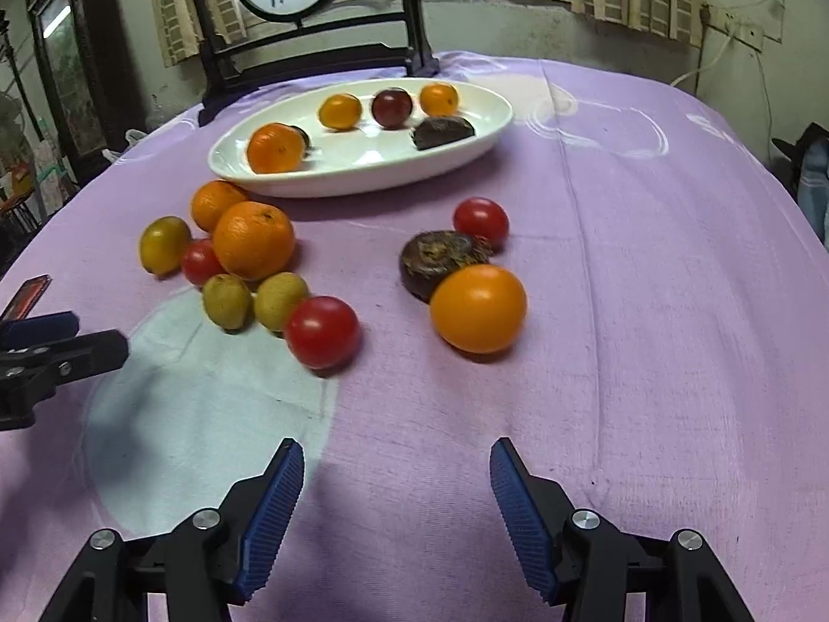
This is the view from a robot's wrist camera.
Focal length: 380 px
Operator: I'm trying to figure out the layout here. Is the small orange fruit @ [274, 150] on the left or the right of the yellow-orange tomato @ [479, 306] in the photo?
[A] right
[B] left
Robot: B
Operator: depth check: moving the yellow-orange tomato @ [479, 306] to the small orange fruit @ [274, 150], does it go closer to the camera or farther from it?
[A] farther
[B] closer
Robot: A
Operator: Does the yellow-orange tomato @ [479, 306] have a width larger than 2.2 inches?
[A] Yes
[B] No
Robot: B
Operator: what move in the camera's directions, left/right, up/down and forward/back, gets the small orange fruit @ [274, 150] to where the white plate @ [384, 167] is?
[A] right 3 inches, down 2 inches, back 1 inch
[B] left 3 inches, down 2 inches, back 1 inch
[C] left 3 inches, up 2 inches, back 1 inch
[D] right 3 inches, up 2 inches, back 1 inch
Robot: A
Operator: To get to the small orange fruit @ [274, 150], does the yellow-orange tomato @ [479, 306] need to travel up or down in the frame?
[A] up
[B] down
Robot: A
